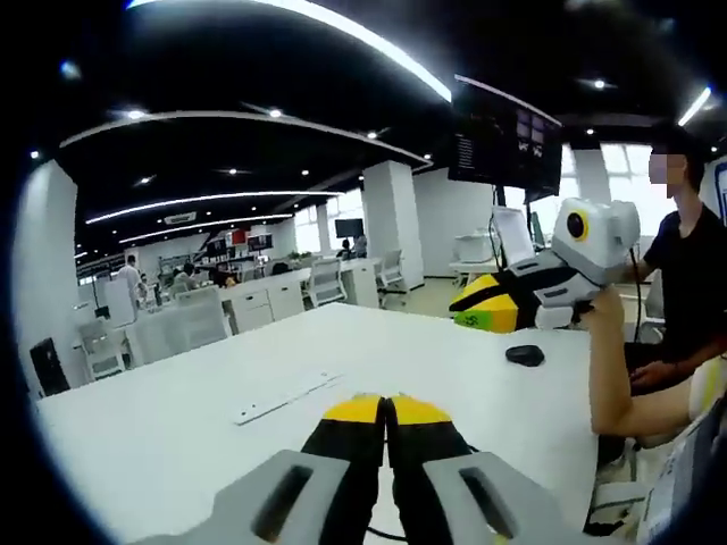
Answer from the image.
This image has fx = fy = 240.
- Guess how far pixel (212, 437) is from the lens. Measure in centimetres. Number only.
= 30.8
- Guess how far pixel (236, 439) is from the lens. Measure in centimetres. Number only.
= 31.8
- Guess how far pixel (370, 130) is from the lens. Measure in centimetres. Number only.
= 324.4
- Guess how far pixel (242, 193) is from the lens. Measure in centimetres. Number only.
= 434.2
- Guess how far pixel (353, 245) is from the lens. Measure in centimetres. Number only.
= 462.1
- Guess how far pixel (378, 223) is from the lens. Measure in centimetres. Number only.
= 451.6
